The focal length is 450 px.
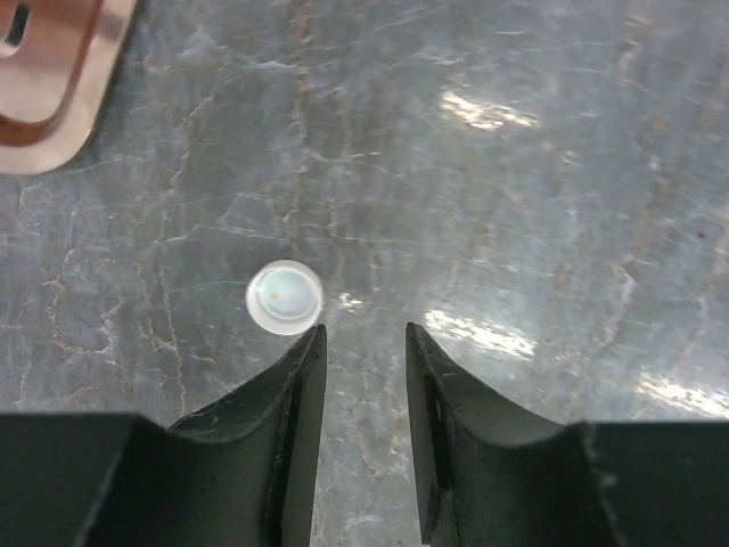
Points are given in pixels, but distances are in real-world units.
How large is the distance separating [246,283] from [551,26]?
0.16m

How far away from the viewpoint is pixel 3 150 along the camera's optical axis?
0.18 metres

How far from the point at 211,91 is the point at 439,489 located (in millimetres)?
166

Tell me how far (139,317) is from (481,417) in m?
0.19

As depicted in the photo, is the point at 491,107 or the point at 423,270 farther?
the point at 423,270

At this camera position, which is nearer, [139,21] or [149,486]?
[149,486]

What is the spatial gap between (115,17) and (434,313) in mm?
174

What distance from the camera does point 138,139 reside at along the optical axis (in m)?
0.18

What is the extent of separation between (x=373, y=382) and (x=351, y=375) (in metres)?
0.01

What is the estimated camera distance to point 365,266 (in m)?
0.20

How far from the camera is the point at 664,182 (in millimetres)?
188

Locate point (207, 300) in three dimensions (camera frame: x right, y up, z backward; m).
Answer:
(-0.076, -0.011, -0.207)

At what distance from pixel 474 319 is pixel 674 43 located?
0.14 meters

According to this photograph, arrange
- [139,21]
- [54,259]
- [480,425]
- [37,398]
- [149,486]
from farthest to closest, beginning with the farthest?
[37,398]
[54,259]
[139,21]
[480,425]
[149,486]

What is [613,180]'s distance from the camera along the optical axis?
0.19 m

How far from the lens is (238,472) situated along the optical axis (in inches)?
2.40

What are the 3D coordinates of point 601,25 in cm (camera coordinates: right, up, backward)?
(8.9, 9.6, -17.0)

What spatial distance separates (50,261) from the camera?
0.20m

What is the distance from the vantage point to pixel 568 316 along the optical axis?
0.680 feet

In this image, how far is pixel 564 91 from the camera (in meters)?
0.18

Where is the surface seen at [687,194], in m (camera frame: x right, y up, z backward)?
(0.136, 0.035, -0.189)

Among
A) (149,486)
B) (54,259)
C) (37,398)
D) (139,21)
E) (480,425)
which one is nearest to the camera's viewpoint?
(149,486)

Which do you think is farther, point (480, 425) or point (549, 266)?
point (549, 266)
